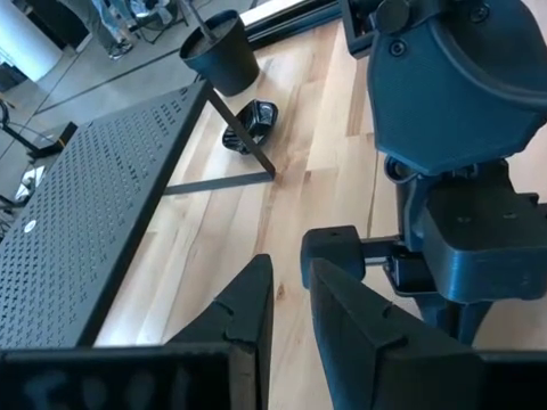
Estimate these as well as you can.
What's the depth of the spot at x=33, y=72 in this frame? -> approximately 4.88 metres
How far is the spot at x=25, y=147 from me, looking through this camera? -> approximately 3.11 metres
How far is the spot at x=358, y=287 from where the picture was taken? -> approximately 0.08 metres
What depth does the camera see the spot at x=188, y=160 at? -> approximately 0.60 metres
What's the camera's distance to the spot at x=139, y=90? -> approximately 3.20 metres
